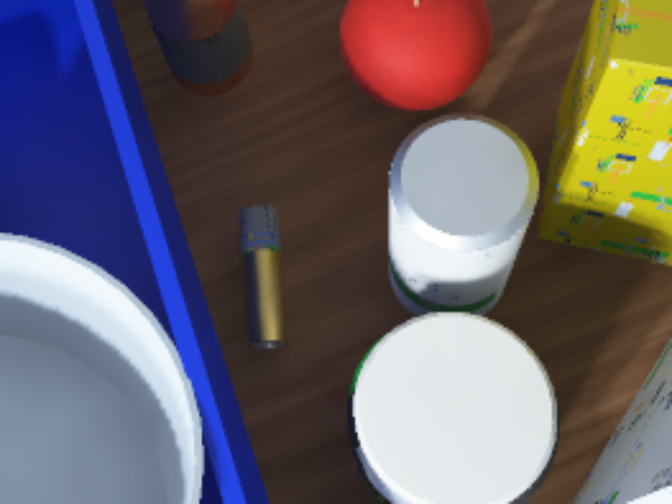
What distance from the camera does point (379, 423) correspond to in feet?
1.46

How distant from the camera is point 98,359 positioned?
506 mm

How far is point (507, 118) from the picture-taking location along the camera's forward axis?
0.58 meters

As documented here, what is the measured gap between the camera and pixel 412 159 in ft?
1.43

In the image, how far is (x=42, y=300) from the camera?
480 millimetres

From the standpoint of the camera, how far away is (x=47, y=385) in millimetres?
511

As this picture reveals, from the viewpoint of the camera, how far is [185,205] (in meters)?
0.57

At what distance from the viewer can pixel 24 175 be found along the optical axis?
579 mm

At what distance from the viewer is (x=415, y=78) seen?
53.3 cm
